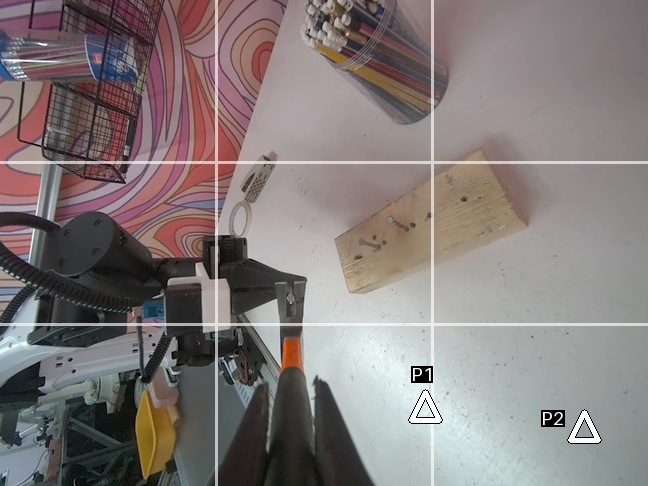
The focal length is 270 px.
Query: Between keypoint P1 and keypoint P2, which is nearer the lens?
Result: keypoint P2
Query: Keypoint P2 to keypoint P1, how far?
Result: 13.4 cm
